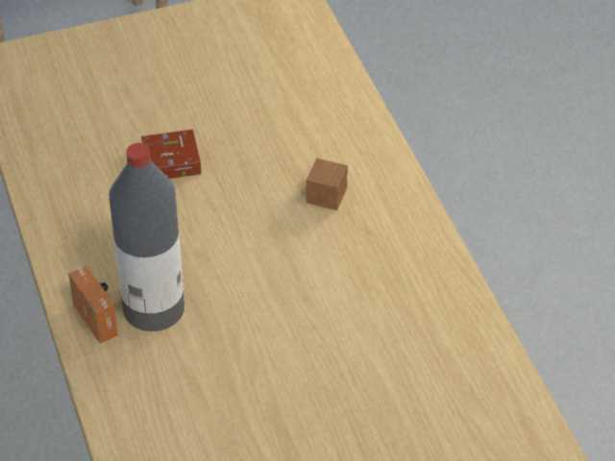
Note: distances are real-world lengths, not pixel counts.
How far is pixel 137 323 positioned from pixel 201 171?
0.317 m

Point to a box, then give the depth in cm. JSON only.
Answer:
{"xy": [174, 153], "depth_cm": 246.1}

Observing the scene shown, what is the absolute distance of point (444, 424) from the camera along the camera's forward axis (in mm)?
2148

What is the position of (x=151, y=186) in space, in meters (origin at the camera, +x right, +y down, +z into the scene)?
(-0.202, -0.057, 2.077)

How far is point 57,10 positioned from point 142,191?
2157 millimetres

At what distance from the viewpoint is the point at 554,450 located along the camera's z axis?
2.119m

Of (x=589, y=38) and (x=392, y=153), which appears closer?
(x=392, y=153)

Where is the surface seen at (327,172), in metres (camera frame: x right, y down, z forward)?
(0.030, -0.087, 2.403)

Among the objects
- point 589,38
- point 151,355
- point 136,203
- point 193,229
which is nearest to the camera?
point 136,203

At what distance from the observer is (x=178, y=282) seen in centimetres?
221.8

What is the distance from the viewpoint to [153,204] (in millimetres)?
2083

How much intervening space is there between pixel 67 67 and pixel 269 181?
427 mm

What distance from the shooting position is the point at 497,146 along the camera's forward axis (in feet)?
12.415

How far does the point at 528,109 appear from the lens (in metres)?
3.874

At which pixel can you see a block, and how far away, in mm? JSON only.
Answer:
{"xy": [327, 183], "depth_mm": 2386}

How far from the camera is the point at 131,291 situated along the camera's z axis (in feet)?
7.227

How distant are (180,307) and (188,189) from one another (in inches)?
10.07

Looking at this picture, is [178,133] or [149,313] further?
[178,133]

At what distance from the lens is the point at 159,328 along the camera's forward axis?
225.4 centimetres
